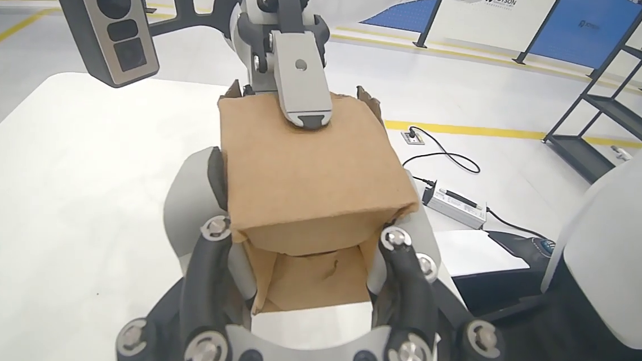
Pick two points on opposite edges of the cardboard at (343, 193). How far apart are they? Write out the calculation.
Actual span ≈ 6.5 cm
Edge pixels: (228, 205), (412, 187)
Span in the image = √((412 − 228)² + (205 − 187)²) = 185 px
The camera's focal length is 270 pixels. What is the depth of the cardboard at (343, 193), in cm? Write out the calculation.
Depth = focal length × actual span ÷ span in the image = 270 × 6.5 ÷ 185 = 9.5 cm
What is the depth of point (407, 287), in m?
0.071
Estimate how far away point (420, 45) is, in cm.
303.3
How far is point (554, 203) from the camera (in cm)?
144.0
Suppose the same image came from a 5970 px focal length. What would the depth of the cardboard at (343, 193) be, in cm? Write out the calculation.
Depth = focal length × actual span ÷ span in the image = 5970 × 6.5 ÷ 185 = 209.8 cm
